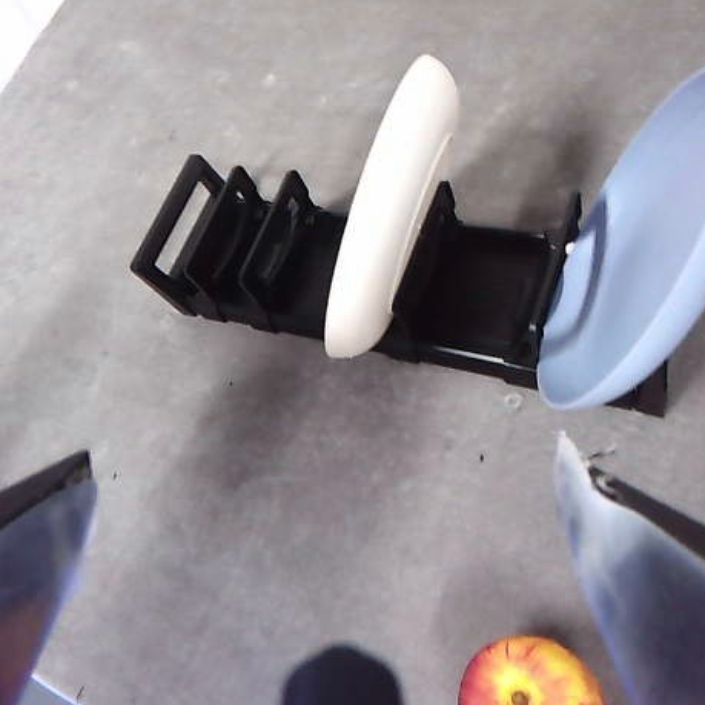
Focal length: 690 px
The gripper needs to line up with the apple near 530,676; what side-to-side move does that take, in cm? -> right 9.8 cm
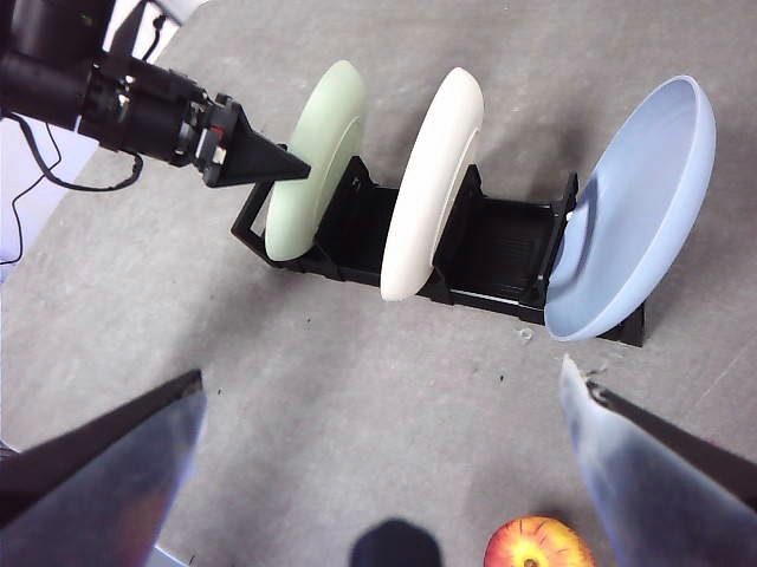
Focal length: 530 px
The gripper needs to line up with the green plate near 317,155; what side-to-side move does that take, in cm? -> left 5.8 cm
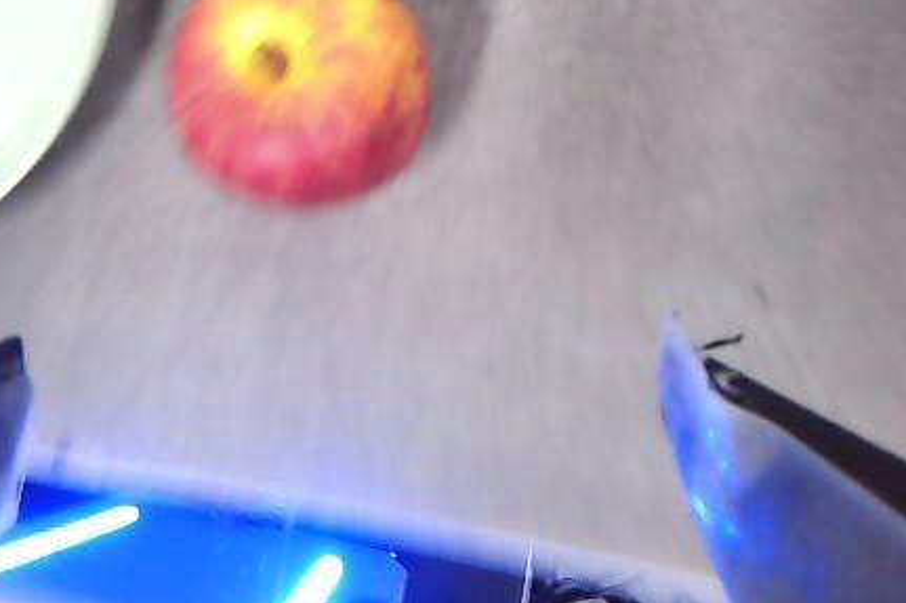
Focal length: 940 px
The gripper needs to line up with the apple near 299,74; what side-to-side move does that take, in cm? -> left 1.4 cm
